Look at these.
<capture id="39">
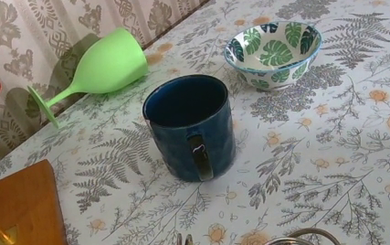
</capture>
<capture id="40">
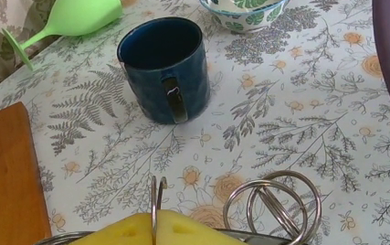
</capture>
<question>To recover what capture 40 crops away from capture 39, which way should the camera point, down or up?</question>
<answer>up</answer>
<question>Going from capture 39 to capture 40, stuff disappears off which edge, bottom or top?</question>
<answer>top</answer>
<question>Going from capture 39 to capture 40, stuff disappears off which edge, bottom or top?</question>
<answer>top</answer>
